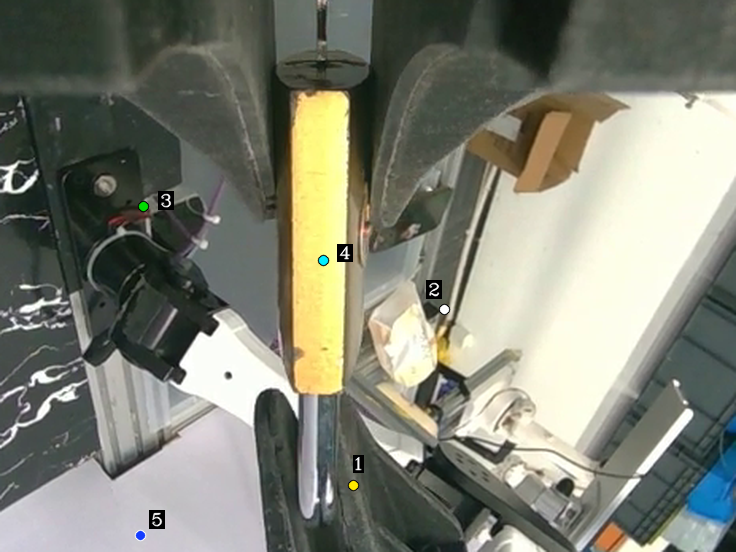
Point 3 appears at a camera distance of 60.3 cm.
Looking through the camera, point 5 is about 73.6 cm away.
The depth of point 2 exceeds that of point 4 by 308.7 cm.
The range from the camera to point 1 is 15.9 cm.
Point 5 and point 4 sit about 73.5 cm from each other.
